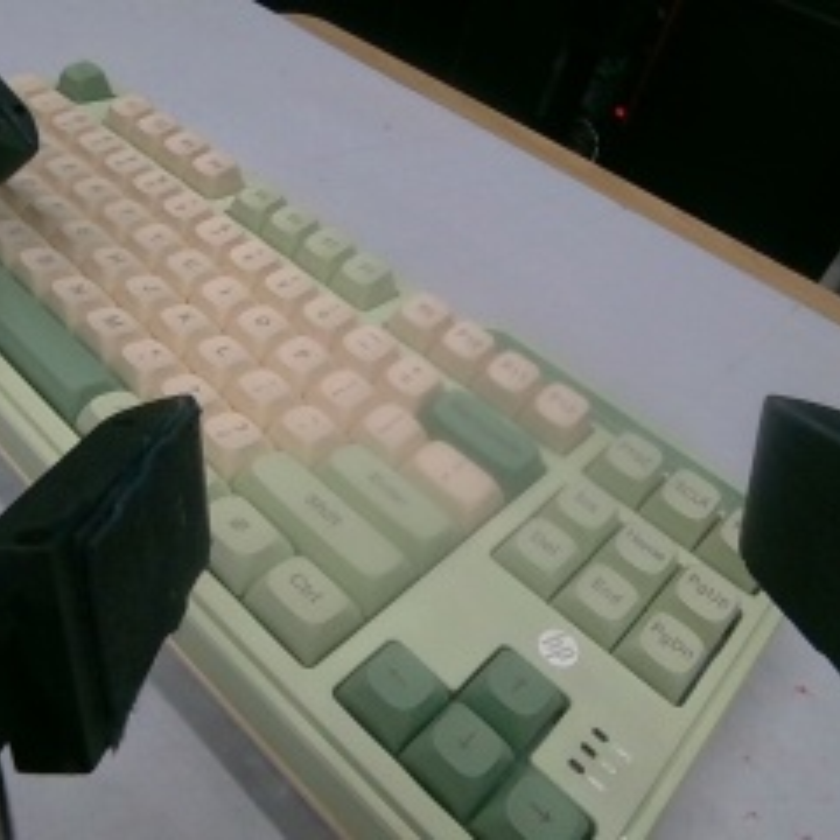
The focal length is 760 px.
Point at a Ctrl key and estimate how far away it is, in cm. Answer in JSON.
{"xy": [299, 603], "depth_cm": 16.9}
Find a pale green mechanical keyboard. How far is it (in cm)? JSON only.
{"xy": [481, 621], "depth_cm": 18.3}
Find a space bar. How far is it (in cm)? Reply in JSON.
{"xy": [54, 358], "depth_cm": 20.9}
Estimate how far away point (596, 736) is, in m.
0.17
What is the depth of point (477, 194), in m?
0.43
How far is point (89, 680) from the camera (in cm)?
6.7
